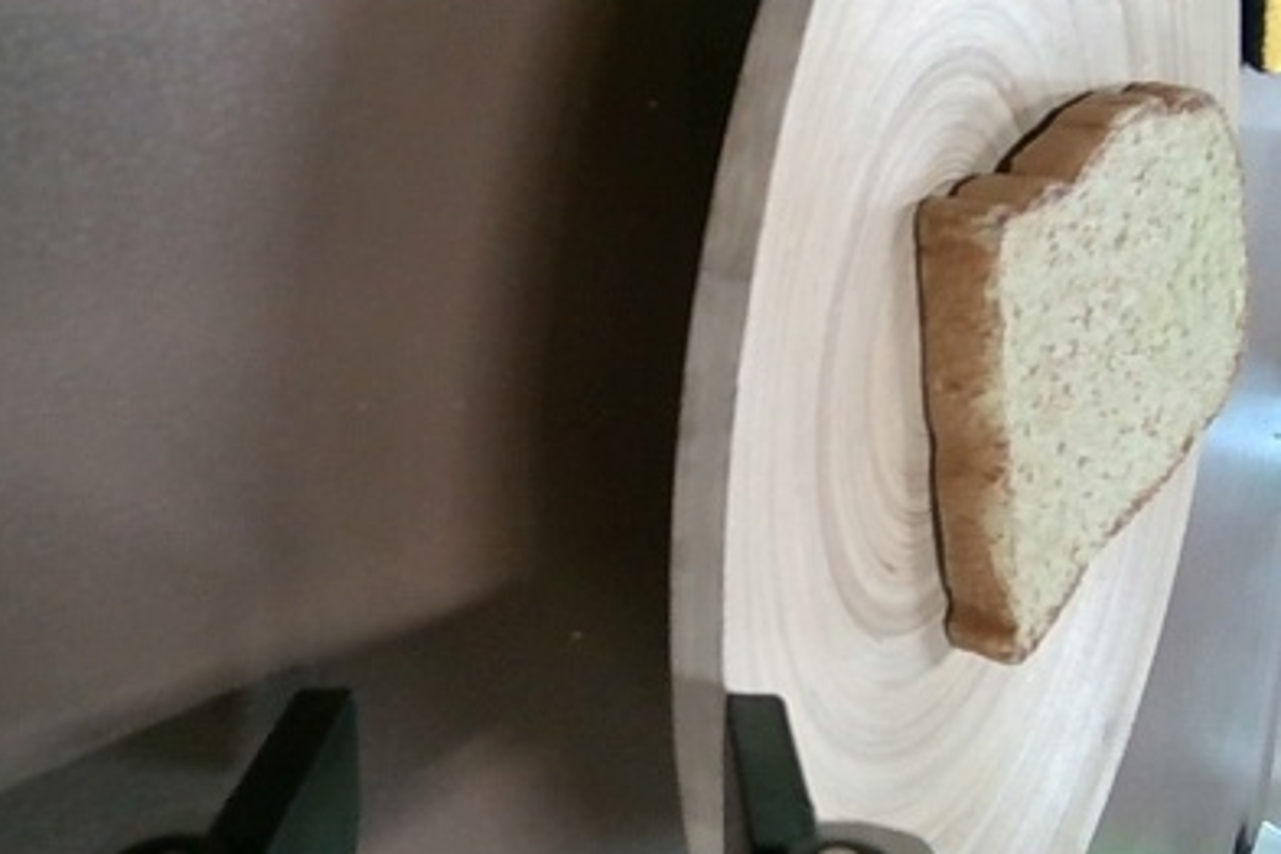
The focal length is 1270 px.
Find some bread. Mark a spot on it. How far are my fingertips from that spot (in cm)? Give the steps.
Where the fingertips would meet: pixel (537, 807), depth ≈ 16.4 cm
Bread: pixel (1080, 268), depth ≈ 29.1 cm
Forward = object depth - fingertip depth = 29.1 - 16.4 = 12.7 cm
Right of the fingertips ≈ 11.7 cm
Down from the fingertips ≈ -7.6 cm
Total distance = √(forward² + right² + down²) = √(12.7² + 11.7² + (-7.6)²) = 18.9 cm
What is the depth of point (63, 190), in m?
0.13
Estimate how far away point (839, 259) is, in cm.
22.4
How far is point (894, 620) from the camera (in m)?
0.28
